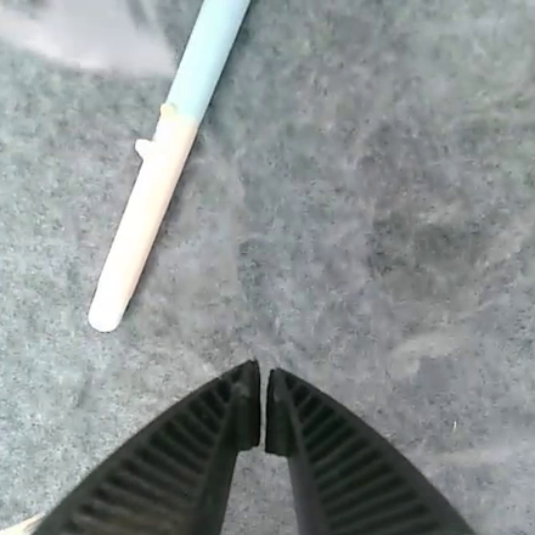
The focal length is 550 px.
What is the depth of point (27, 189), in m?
0.188
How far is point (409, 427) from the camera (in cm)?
20.0
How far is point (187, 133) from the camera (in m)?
0.172
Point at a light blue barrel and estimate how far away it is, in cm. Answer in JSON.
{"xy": [206, 61], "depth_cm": 16.6}
